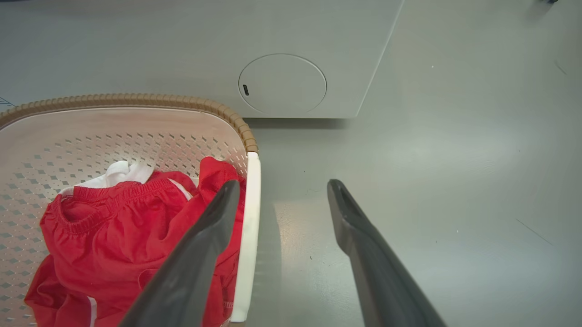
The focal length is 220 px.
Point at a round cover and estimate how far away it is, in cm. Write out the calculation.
Pixel: (281, 84)
Opposite edges: (239, 88), (325, 79)
Size in the image = √((325 − 239)² + (88 − 79)²) = 86 px
Real size ≈ 10.3 cm
Distance = focal length × real size / size in the image = 220 × 10.3 / 86 = 26.3 cm
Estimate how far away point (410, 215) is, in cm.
30.9
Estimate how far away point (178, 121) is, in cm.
21.7
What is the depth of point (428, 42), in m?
0.450
